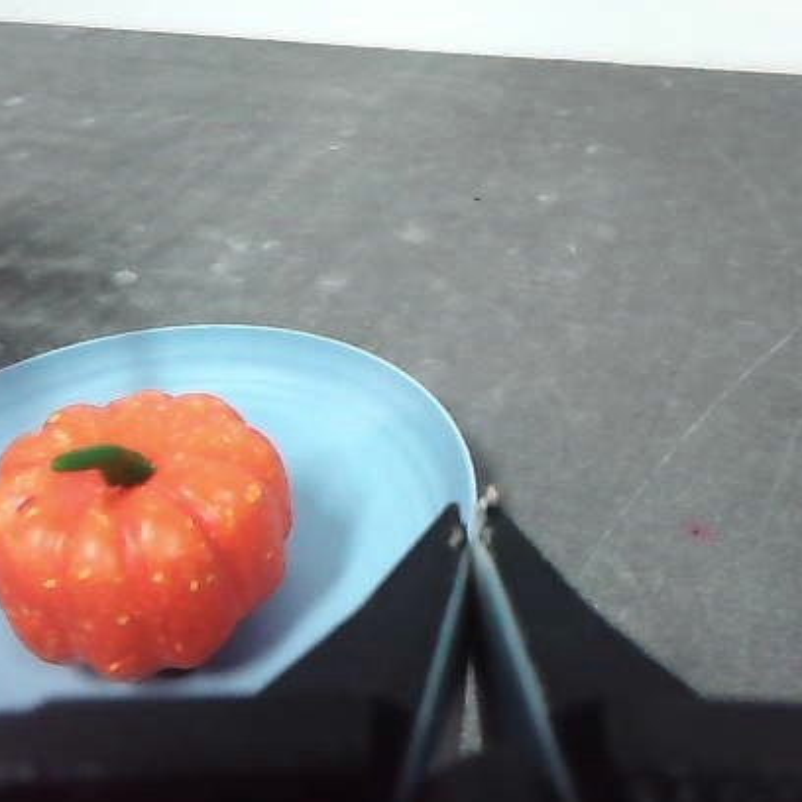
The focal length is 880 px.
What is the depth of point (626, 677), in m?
0.082
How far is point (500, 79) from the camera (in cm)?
69.6
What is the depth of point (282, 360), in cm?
34.4
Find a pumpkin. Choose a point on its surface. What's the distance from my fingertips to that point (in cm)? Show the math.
Where the fingertips would meet: at (471, 525), depth ≈ 13.4 cm
Pumpkin: at (130, 523), depth ≈ 22.0 cm
Forward = object depth - fingertip depth = 22.0 - 13.4 = 8.6 cm
Right of the fingertips ≈ -8.4 cm
Down from the fingertips ≈ 1.6 cm
Straight-line distance = √(forward² + right² + down²) = √(8.6² + (-8.4)² + 1.6²) = 12.1 cm
